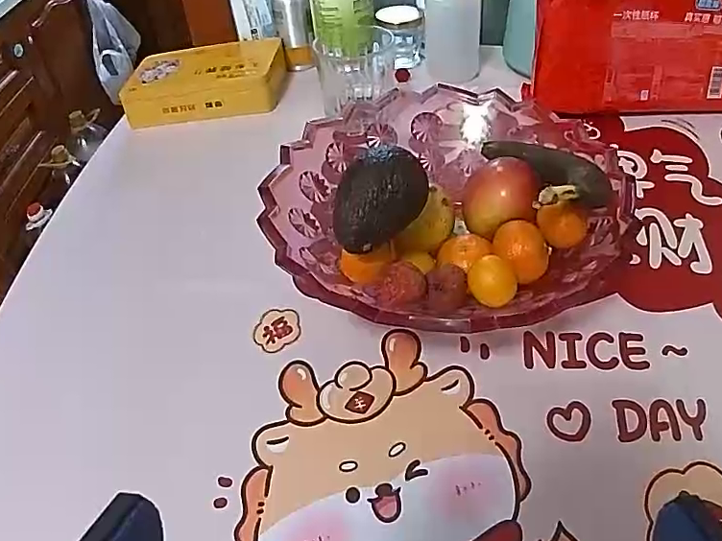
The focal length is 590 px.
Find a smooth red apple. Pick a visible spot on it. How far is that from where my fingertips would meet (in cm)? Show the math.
Where the fingertips would meet: pixel (399, 487), depth: about 13.1 cm
Smooth red apple: pixel (501, 195), depth: about 41.8 cm
Forward = object depth - fingertip depth = 41.8 - 13.1 = 28.7 cm
Right of the fingertips: about 7.4 cm
Down from the fingertips: about -13.6 cm
Total distance = sqrt(forward^2 + right^2 + down^2) = sqrt(28.7^2 + 7.4^2 + (-13.6)^2) = 32.6 cm
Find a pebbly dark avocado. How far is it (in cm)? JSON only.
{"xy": [378, 195], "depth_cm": 35.1}
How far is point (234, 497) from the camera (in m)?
0.349
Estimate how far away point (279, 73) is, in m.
0.621
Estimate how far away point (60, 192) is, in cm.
141.1
